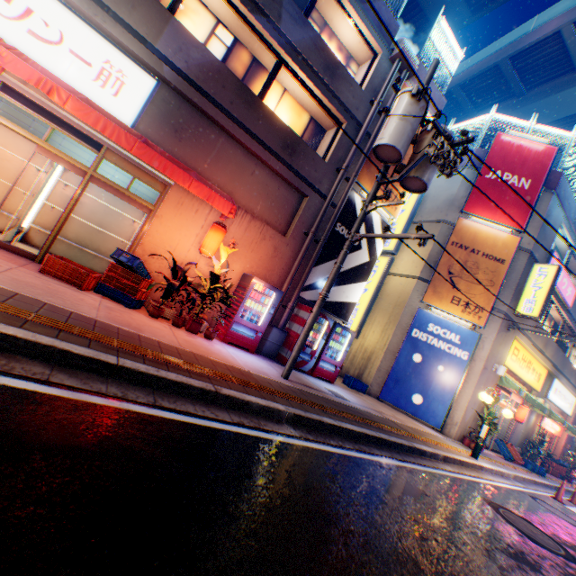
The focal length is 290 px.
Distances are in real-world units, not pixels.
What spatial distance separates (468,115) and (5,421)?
33.4 m

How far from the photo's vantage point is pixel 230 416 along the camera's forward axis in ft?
13.4

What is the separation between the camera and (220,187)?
27.9 feet

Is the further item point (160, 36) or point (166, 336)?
point (160, 36)

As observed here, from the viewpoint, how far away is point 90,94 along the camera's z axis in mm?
6660

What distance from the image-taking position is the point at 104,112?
21.2 ft

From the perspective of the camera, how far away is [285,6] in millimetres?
8352

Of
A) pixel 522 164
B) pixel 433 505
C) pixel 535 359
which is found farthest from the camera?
pixel 535 359

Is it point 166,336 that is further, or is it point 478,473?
point 478,473

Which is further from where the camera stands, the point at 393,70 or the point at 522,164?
the point at 522,164

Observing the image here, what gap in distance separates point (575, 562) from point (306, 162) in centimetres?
1100

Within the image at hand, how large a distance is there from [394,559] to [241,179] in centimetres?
878

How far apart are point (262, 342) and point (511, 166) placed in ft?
45.6

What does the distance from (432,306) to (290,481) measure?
1176cm

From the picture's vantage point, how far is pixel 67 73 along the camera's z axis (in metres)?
6.41

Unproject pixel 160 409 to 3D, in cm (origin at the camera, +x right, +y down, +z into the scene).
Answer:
(-149, 142, 336)

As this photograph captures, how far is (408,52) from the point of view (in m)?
10.3

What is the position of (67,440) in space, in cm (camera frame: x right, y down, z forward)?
(-172, 119, 224)

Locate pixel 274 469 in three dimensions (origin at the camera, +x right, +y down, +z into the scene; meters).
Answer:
(-0.16, 2.08, 3.30)

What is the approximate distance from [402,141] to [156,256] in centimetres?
684

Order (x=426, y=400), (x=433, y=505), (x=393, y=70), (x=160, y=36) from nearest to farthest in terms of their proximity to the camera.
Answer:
(x=433, y=505) → (x=160, y=36) → (x=393, y=70) → (x=426, y=400)

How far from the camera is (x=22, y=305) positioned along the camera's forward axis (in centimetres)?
379

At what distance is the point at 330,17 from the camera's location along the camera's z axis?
32.8ft
